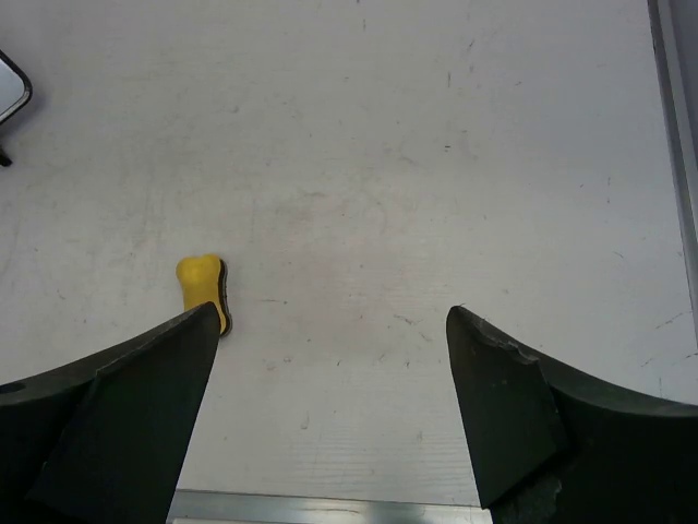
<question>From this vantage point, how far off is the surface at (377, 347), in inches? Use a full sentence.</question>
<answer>From the viewpoint of this photo, the surface at (377, 347) is 14 inches away.</answer>
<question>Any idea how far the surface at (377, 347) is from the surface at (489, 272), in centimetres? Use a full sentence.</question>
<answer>The 3D distance between the surface at (377, 347) and the surface at (489, 272) comes to 11 centimetres.</answer>
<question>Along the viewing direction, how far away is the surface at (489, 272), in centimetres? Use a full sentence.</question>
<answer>The estimated depth of the surface at (489, 272) from the camera is 36 centimetres.</answer>
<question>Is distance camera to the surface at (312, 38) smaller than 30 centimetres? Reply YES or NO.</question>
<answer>NO.</answer>
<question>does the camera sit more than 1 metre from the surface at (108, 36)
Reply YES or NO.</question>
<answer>NO.</answer>
